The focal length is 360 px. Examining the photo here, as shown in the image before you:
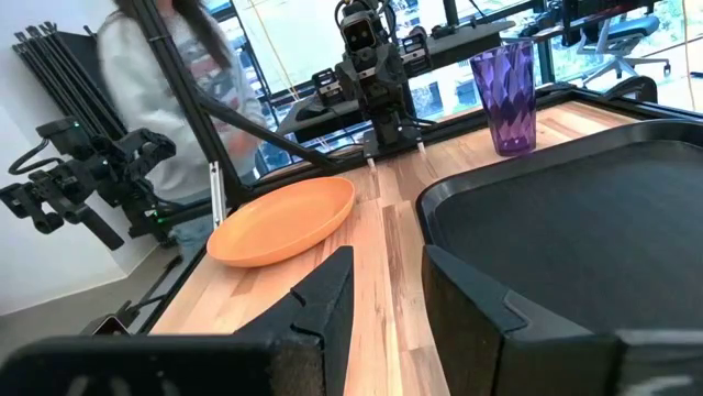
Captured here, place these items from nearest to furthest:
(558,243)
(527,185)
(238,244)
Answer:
1. (558,243)
2. (527,185)
3. (238,244)

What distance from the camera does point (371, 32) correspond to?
0.540 m

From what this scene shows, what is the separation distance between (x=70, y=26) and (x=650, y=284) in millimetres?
3455

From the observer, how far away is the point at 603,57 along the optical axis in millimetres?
3140

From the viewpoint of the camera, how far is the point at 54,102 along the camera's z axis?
2.339 meters

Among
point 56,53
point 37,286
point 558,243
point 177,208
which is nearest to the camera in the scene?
point 558,243

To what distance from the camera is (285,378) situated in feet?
0.117

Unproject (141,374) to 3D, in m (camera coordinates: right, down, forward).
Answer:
(-0.021, 0.017, 0.035)

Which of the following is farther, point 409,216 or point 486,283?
point 409,216

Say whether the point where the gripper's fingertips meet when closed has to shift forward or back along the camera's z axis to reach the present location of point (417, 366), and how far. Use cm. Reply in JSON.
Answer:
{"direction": "forward", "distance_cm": 17.6}

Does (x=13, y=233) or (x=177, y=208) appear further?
(x=13, y=233)

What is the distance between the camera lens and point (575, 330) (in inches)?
2.45

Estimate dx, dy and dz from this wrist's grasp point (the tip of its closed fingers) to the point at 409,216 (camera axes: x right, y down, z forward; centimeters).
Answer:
(6.1, 0.6, 39.7)

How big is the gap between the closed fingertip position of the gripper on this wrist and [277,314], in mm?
52

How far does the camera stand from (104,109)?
7.961 ft

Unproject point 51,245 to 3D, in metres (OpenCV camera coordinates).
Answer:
(-2.191, 0.334, 2.506)

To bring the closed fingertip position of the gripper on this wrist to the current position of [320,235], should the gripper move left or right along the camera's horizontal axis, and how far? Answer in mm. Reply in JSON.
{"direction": "left", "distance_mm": 64}

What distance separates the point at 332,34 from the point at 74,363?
3.407 metres

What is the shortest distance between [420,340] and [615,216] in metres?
0.240

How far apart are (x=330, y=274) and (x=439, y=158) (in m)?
0.608

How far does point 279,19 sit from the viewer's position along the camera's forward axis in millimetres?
3130

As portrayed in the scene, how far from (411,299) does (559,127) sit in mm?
451

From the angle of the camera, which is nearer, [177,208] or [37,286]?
[177,208]

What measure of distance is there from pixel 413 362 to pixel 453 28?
1271mm

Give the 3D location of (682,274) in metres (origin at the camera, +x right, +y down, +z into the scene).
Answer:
(0.254, 0.059, 0.276)

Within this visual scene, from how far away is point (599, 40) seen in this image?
10.172 ft

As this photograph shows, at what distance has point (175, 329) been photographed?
434 millimetres
